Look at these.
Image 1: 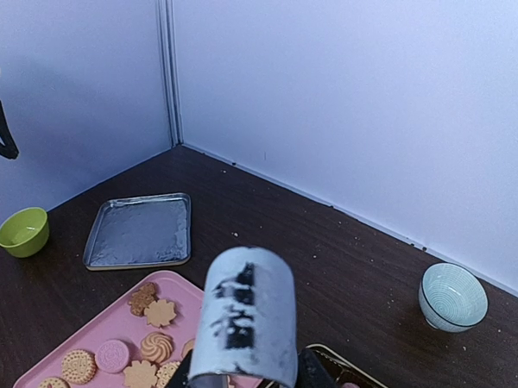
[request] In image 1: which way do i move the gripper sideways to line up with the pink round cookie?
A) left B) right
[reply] A
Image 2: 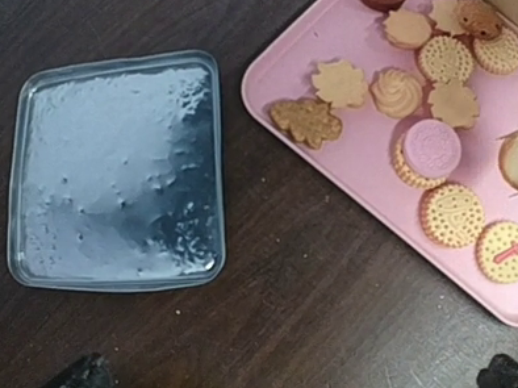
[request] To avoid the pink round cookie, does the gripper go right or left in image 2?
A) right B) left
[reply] B
